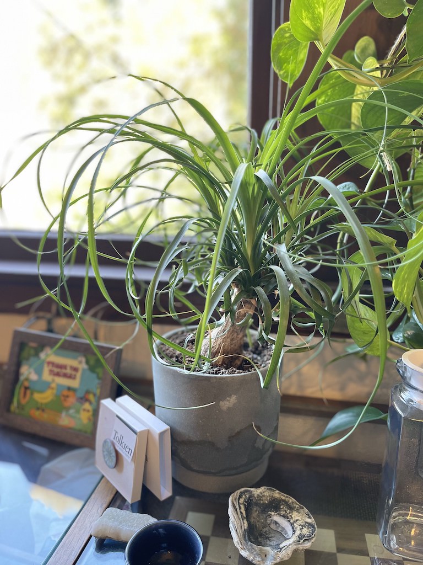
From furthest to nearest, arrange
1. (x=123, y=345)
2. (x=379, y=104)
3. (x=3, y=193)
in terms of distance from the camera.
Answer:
1. (x=3, y=193)
2. (x=123, y=345)
3. (x=379, y=104)

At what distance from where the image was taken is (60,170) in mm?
1164

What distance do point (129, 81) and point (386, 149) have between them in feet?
2.36

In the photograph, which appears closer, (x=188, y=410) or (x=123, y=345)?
(x=188, y=410)

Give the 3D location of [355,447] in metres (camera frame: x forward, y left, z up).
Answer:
(0.81, -0.25, -0.29)

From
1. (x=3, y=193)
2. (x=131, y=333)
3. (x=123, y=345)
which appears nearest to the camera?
(x=123, y=345)

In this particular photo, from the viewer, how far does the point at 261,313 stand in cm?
70

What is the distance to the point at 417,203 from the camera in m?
0.69

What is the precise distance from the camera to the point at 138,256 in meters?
1.03

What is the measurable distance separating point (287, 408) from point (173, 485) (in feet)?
0.87

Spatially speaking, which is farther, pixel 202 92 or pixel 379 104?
pixel 202 92

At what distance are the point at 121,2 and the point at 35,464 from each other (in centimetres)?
97

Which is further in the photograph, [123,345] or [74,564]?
[123,345]

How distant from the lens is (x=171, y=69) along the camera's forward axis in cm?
106

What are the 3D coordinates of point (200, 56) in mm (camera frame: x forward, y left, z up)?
(1044, 24, 503)

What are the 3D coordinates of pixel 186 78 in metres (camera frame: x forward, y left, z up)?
(1.06, 0.06, 0.46)

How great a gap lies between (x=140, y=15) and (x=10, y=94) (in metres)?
0.38

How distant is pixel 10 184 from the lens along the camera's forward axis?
3.93 feet

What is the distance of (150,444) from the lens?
2.11ft

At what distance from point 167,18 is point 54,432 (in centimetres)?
90

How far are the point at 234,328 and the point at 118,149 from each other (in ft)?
2.15

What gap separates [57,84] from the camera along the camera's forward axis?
1130mm

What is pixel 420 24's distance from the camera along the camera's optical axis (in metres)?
0.53
